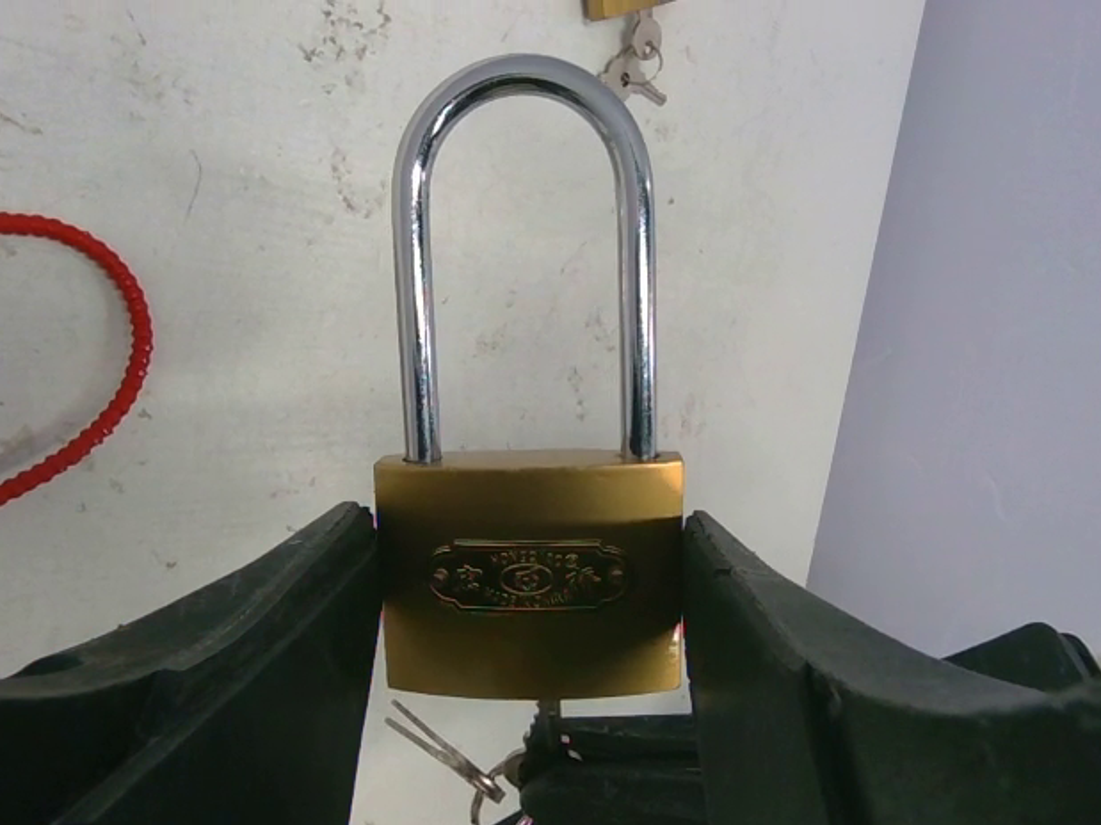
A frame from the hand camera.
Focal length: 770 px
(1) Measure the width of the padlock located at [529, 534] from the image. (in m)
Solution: 0.044 meters.
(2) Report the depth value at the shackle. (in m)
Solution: 0.128 meters.
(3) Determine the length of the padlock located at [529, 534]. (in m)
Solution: 0.111 meters.
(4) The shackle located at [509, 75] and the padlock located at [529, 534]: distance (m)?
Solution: 0.078 meters.
